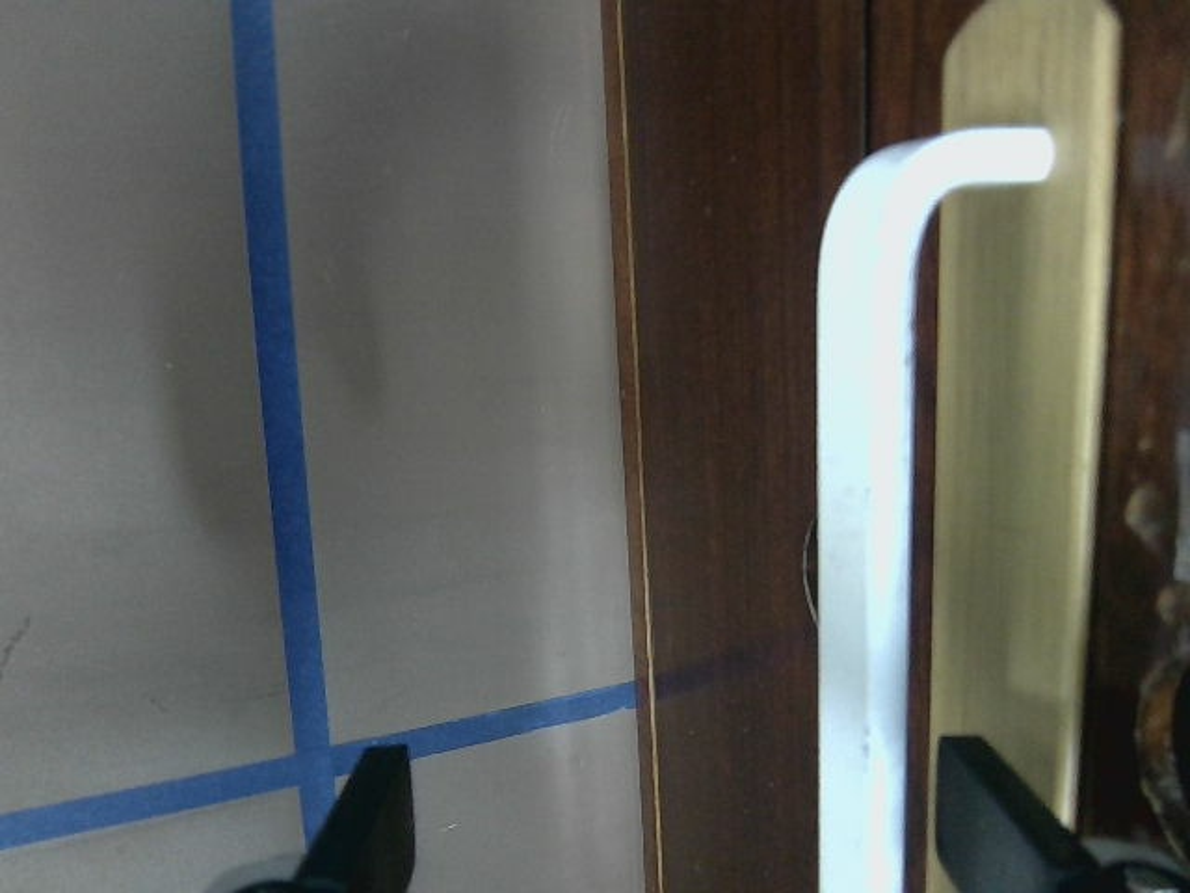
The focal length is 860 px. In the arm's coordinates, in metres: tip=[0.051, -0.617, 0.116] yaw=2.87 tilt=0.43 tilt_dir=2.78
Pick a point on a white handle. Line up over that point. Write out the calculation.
White handle: at (865, 557)
Going straight down, the gripper lands at: (484, 586)
Gap right in the picture ≈ 0.013 m
Gap up in the picture ≈ 0.046 m
Picture right, in the arm's axes = (cos(yaw), sin(yaw)) = (cos(2.87), sin(2.87)) = (-0.963, 0.268)
Picture up, in the arm's axes = (-sin(yaw), cos(yaw)) = (-0.268, -0.963)
Move = gap right × picture right + gap up × picture up = 0.013 × (-0.963, 0.268) + 0.046 × (-0.268, -0.963) = (-0.025, -0.041) m
Goal = tip + move = (0.051, -0.617) + (-0.025, -0.041) = (0.026, -0.658) m
Length of the move = √((-0.025)² + (-0.041)²) = 0.048 m
Lined up to begin with (within 0.02 m)? 0.048 ≥ 0.02, so no
